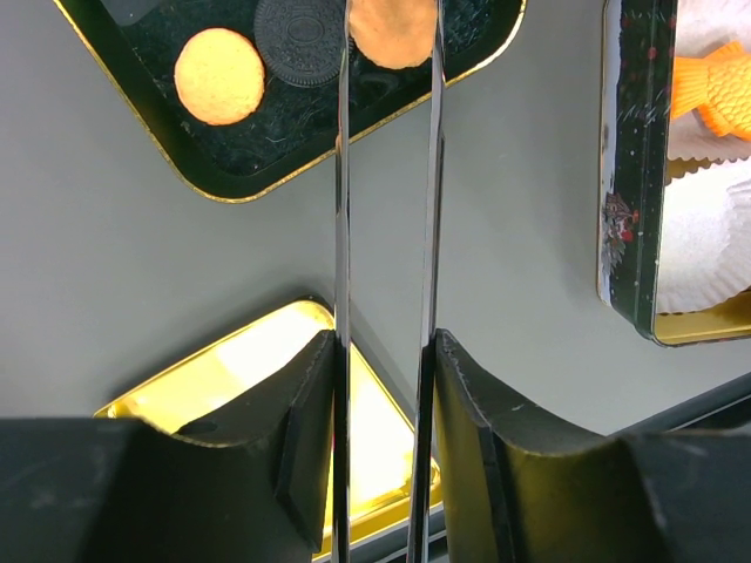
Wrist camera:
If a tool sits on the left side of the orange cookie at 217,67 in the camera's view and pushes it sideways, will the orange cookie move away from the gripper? no
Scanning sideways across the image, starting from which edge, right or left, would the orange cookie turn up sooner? left
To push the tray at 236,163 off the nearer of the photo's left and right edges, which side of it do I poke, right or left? right
